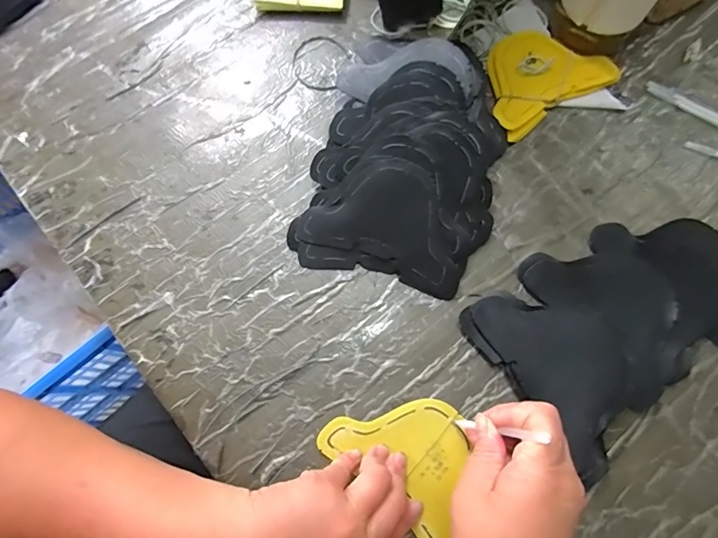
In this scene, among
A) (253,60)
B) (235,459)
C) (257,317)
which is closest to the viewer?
(235,459)

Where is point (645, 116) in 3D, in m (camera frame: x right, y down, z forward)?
(0.270, -0.144, 0.418)

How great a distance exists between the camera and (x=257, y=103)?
1.384 feet

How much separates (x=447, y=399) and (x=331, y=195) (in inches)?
7.53

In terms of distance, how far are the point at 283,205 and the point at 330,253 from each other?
6.4 centimetres

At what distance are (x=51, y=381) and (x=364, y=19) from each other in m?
0.532

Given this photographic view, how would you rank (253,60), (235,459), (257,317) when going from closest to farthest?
(235,459) → (257,317) → (253,60)

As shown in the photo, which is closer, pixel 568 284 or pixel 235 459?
pixel 235 459

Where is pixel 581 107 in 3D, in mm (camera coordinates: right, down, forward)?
(212, -154, 422)

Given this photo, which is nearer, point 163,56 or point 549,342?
point 549,342

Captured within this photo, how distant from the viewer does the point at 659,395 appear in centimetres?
34.2

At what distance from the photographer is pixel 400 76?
14.68 inches

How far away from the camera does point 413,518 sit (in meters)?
0.310

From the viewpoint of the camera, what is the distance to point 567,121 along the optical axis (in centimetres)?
42.1

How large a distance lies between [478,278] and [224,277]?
216 millimetres

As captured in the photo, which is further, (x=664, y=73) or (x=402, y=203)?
(x=664, y=73)

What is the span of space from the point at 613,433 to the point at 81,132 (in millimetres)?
521

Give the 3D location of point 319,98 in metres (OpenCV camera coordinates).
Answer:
(-0.038, -0.163, 0.425)

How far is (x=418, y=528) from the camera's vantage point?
1.040 feet

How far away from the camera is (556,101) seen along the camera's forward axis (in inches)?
16.61

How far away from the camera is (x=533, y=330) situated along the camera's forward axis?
35.4 centimetres

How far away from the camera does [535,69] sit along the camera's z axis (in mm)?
425

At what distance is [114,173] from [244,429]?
0.253 m
